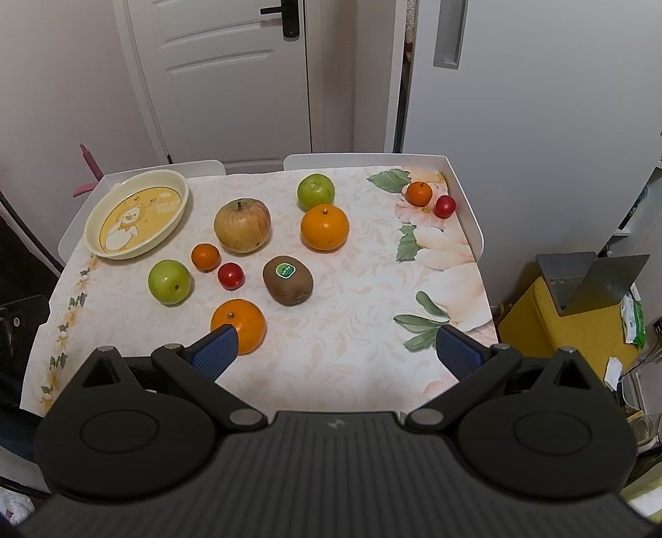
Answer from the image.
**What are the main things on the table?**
Assorted fruits, small red round items, and a shallow dish

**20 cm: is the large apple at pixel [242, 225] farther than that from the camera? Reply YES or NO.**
YES

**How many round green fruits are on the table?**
There are two round green fruits on the table.

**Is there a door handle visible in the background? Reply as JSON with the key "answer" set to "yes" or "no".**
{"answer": "yes"}

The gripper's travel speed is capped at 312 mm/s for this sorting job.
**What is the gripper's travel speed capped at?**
The gripper's travel speed is capped at 312 mm/s.

